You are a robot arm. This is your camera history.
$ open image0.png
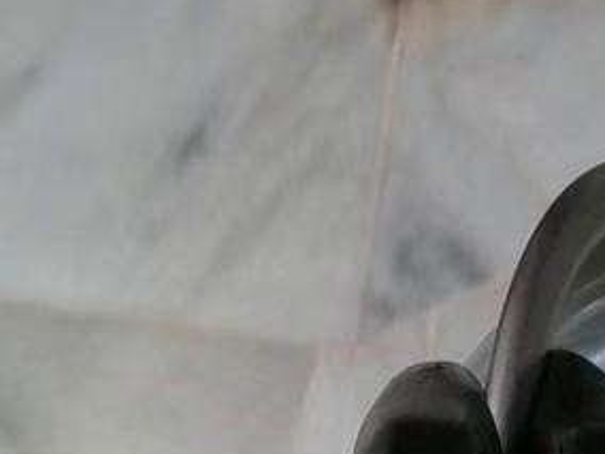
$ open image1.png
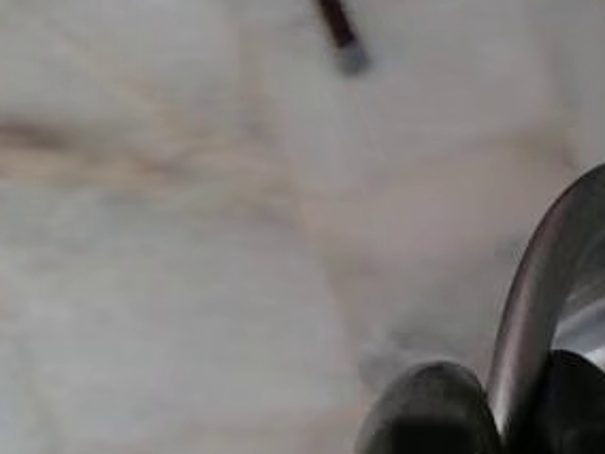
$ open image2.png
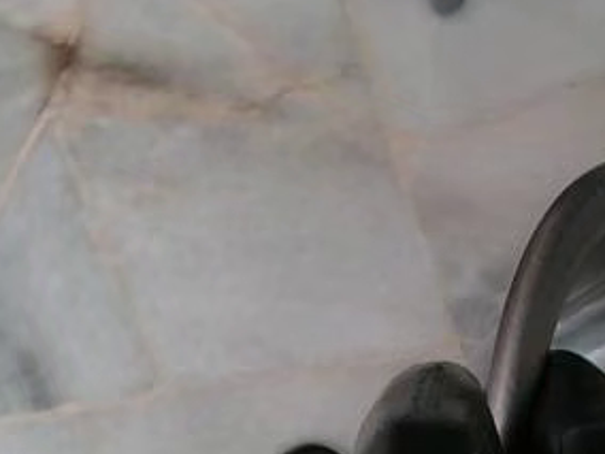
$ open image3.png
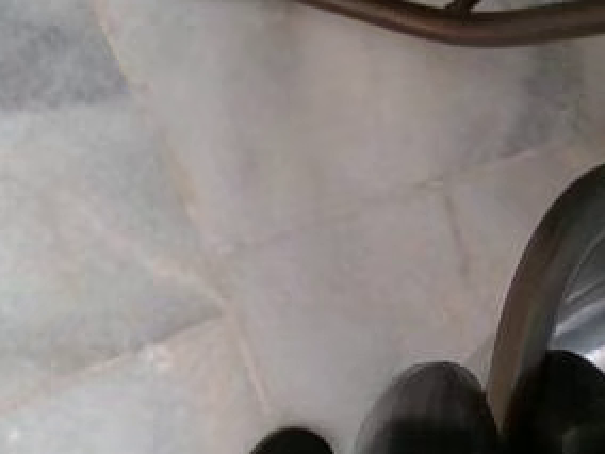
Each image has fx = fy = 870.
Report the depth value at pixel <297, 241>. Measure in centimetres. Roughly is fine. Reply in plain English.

It's about 68cm away.

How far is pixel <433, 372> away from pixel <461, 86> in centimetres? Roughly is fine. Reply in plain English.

It's about 65cm.

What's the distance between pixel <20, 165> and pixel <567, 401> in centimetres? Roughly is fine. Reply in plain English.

Best guess: 63cm.

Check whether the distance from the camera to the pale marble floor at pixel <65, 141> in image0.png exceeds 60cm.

yes

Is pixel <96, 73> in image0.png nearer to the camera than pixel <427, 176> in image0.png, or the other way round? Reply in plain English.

pixel <427, 176> in image0.png

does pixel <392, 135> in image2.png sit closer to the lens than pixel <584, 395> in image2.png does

no

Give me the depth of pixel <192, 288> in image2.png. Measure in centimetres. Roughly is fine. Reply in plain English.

It's roughly 67cm from the lens.

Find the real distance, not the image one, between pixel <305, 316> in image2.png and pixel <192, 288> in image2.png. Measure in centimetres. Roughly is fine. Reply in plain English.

Close to 9cm.

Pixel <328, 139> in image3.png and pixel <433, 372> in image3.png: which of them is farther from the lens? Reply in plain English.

It would be pixel <328, 139> in image3.png.

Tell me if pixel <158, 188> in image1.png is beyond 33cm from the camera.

yes

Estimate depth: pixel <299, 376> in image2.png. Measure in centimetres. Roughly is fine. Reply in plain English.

Roughly 66cm from the viewpoint.

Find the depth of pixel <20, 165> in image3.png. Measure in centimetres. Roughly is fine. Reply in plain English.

Looks like 67cm.

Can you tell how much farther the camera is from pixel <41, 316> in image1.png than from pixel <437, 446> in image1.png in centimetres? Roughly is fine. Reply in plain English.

Roughly 60cm.

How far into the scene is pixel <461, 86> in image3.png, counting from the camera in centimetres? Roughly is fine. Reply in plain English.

It's 72cm away.

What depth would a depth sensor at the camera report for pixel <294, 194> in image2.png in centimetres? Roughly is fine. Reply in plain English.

The depth is 70cm.

